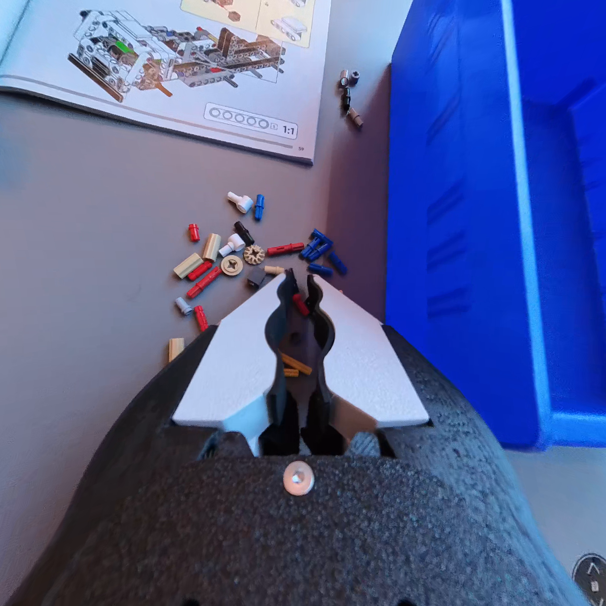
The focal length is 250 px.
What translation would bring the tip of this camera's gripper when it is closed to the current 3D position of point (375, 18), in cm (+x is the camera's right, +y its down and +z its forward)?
(6.4, -23.2, 6.8)

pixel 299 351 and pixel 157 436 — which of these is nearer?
pixel 157 436

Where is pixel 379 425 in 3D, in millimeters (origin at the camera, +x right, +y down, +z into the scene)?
(19, 30, 63)

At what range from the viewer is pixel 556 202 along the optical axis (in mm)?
215

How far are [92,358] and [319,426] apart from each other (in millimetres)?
129

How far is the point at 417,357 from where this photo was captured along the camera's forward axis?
3.21 inches

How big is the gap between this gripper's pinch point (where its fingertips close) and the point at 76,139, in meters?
0.161

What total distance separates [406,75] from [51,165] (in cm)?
23.4

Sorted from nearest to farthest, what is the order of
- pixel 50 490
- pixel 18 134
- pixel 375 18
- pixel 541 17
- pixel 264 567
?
pixel 264 567 < pixel 50 490 < pixel 18 134 < pixel 541 17 < pixel 375 18

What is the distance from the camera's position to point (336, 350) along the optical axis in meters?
0.084

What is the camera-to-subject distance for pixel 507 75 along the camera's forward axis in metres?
0.082

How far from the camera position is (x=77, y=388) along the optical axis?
131mm

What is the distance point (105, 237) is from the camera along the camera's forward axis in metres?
0.147

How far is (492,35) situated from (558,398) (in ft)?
0.721

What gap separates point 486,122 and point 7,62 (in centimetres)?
25.9

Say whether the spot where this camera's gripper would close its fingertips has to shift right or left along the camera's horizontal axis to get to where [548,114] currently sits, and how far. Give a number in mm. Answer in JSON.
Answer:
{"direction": "right", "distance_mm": 227}

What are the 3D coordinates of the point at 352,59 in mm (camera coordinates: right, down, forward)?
(40, -198, 207)

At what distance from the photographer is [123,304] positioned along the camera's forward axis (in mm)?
142

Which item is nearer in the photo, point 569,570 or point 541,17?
point 569,570

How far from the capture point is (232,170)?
0.559ft

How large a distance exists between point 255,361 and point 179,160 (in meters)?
0.153

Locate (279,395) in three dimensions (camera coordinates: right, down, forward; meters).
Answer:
(-0.007, 0.027, 0.075)

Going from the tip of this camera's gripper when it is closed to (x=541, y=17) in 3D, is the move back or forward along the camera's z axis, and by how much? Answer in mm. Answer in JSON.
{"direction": "forward", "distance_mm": 30}

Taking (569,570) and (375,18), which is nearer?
(569,570)

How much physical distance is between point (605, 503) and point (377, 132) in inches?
12.15

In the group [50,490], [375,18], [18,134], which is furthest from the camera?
[375,18]

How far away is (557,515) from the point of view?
165 mm
